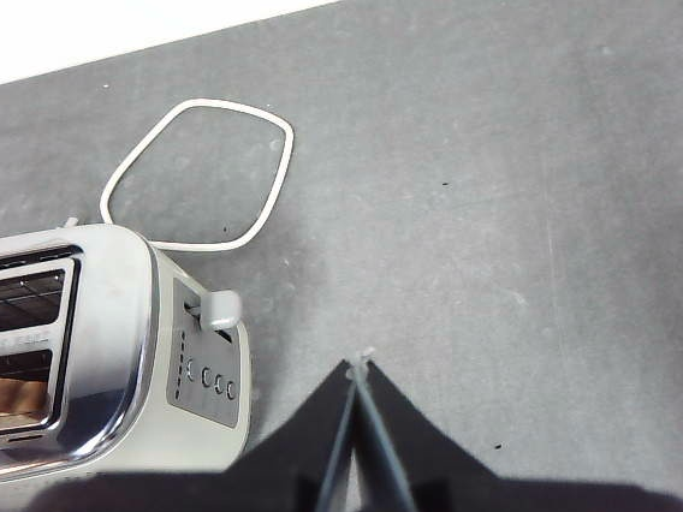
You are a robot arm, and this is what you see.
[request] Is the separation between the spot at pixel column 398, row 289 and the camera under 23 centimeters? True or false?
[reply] False.
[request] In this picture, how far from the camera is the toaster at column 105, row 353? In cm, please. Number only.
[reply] 31.3
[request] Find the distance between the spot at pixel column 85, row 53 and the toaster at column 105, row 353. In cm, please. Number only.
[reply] 53.4
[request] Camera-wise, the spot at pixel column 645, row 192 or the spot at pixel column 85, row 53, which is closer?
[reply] spot at pixel column 645, row 192
